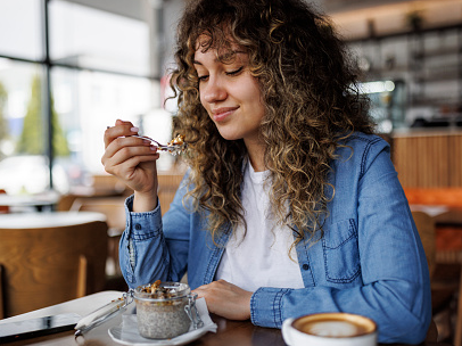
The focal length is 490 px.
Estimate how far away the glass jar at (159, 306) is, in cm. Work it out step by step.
Opposite edges: (132, 295), (193, 295)
True size ≈ 9.7 cm
Apparent size = 193 − 132 = 61 px
Distance from the camera = focal length × true size / apparent size = 490 × 9.7 / 61 = 77.9 cm
